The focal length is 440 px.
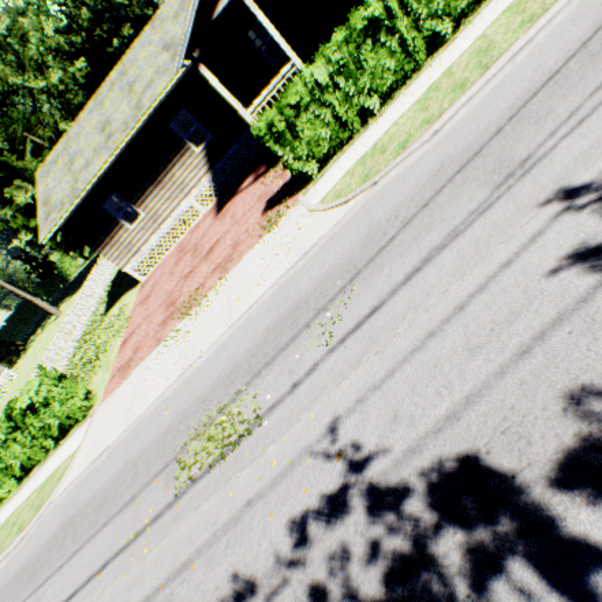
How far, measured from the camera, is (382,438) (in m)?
5.16

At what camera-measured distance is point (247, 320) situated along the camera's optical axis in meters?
10.6

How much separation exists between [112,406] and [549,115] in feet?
45.8

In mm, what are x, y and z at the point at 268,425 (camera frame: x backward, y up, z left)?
(-7232, -2100, 525)

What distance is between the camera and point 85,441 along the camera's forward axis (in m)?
14.3

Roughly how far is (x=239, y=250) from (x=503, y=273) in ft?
34.2

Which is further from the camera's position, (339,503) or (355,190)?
(355,190)

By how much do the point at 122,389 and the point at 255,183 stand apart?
9558 millimetres

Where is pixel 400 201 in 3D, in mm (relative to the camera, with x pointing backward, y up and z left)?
(-8583, 1905, -1976)

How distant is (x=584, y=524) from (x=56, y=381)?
16482 millimetres

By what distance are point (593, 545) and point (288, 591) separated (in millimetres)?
3359

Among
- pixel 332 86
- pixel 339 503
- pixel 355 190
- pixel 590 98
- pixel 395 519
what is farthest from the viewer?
pixel 332 86

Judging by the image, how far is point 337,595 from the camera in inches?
168

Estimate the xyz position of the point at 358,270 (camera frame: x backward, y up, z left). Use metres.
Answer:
(-8.15, 0.53, -1.10)

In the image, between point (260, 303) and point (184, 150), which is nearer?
point (260, 303)

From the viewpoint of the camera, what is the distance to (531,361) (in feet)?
14.1

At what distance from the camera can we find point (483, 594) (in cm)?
327

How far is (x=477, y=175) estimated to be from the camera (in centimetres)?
721

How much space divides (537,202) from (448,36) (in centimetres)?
873

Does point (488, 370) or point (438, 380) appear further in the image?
point (438, 380)

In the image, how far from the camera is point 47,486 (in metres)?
14.2

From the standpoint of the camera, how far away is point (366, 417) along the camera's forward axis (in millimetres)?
5607

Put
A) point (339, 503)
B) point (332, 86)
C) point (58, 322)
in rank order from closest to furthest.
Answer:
1. point (339, 503)
2. point (332, 86)
3. point (58, 322)
